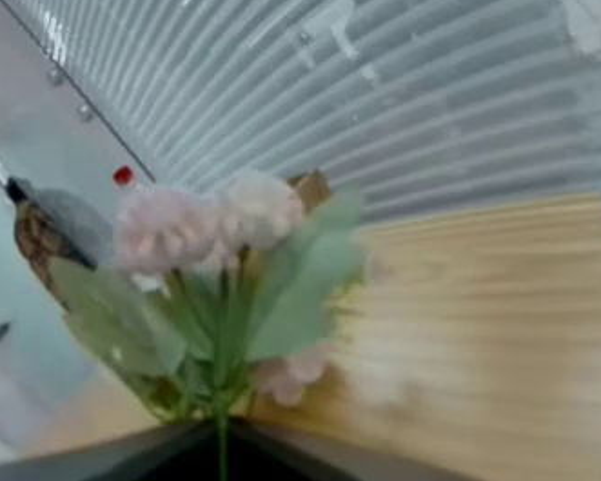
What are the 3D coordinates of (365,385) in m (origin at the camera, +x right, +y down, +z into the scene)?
(0.043, 0.084, 0.153)

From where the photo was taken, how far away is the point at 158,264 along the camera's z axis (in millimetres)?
100

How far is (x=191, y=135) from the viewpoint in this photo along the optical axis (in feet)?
1.284

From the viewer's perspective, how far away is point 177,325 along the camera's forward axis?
9.9 centimetres

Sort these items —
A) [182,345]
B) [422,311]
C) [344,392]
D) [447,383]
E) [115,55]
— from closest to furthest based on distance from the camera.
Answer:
[182,345]
[447,383]
[344,392]
[422,311]
[115,55]

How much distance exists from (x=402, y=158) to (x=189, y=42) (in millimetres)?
279

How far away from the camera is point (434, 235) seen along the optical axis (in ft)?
0.830

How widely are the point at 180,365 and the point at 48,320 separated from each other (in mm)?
2318

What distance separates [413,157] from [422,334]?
0.623 ft

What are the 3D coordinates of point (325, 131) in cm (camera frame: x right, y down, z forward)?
(3.1, -12.1, 31.2)

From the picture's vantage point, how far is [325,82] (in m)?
0.275

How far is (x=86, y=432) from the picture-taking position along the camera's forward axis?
0.210 meters

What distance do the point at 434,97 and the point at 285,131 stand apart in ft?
0.543

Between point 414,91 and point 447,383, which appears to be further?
point 414,91

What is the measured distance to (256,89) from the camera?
1.007ft

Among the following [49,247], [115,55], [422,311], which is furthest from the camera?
[49,247]

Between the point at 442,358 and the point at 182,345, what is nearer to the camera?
the point at 182,345

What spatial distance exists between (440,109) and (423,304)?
177 mm

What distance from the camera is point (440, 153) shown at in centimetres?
27.3

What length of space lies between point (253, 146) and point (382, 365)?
30.7 centimetres

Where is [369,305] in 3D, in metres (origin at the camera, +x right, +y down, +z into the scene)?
(0.055, 0.050, 0.216)

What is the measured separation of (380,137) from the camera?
0.954 ft
